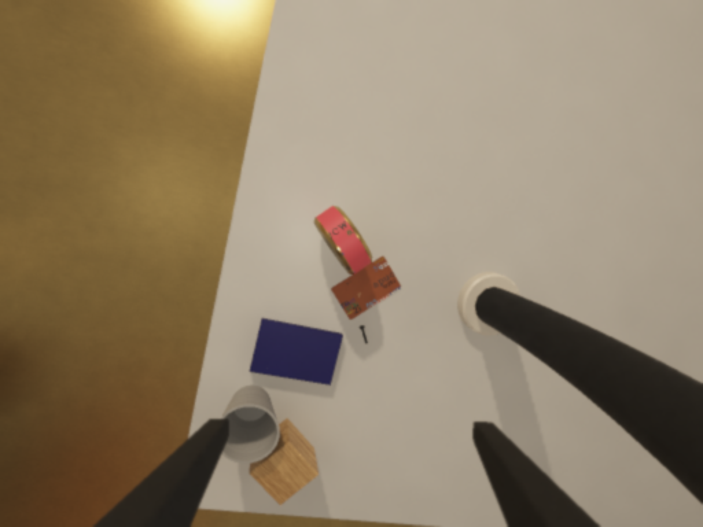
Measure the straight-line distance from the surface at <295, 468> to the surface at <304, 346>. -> 152 millimetres.
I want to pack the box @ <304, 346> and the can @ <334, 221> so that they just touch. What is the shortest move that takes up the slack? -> 91 millimetres.
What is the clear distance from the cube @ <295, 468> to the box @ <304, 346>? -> 61 millimetres.
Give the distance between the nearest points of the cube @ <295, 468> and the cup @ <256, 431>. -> 14 millimetres.
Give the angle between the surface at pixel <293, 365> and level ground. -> 0 deg.
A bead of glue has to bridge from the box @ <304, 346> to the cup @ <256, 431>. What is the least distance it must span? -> 20 millimetres.
